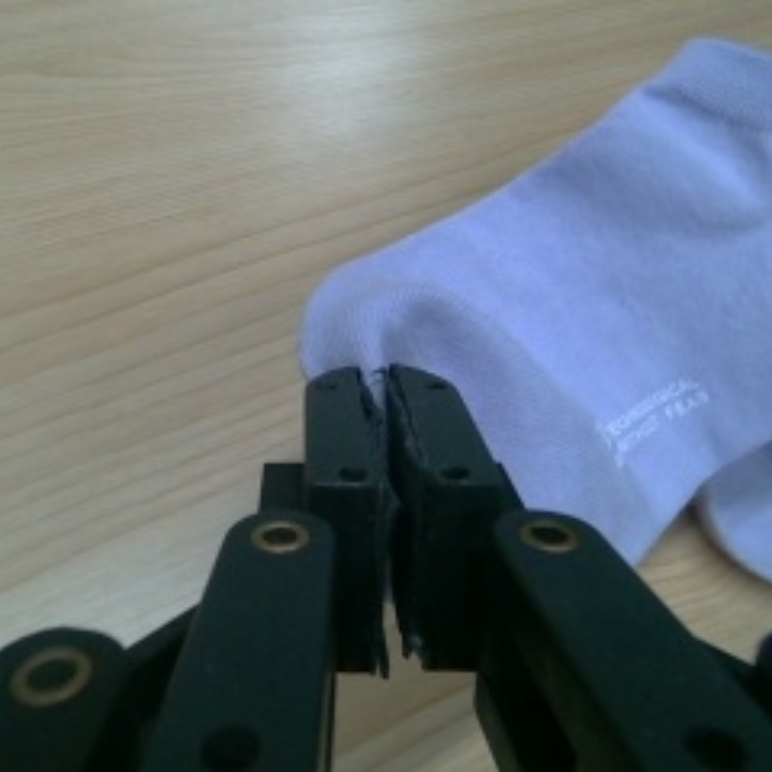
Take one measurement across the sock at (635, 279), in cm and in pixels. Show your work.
Real span ≈ 7.8 cm
Endpoints: (556, 156), (745, 451)
Span in the image = √((745 - 556)² + (451 - 156)²) = 350 px
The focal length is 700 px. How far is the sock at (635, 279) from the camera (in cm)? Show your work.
Depth = focal length · real span / span in the image = 700 · 7.8 / 350 = 15.6 cm
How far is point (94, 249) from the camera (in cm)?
21.3
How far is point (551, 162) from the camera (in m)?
0.164
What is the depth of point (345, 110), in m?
0.258
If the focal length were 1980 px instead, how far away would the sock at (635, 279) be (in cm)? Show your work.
Depth = focal length · real span / span in the image = 1980 · 7.8 / 350 = 44.1 cm
